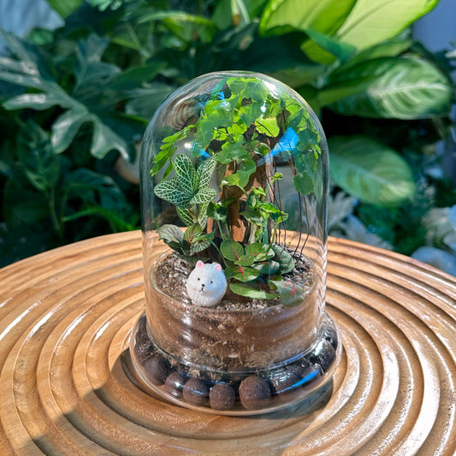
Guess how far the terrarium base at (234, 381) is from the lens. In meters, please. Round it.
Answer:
0.38 meters, roughly.
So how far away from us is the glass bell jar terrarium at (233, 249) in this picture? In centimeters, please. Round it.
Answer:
Approximately 38 centimeters.
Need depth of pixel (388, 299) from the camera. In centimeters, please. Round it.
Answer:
About 48 centimeters.
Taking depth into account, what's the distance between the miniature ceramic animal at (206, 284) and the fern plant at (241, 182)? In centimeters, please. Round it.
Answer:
They're about 5 centimeters apart.
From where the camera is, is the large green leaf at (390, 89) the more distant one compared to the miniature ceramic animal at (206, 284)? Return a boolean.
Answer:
True
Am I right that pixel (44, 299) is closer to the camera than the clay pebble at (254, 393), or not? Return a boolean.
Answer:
False
